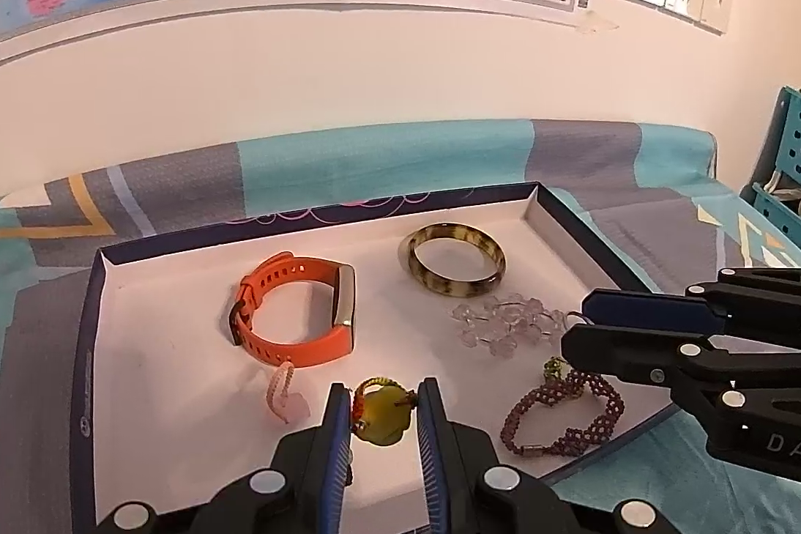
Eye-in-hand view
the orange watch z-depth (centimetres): 24.1
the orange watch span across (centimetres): 6.0
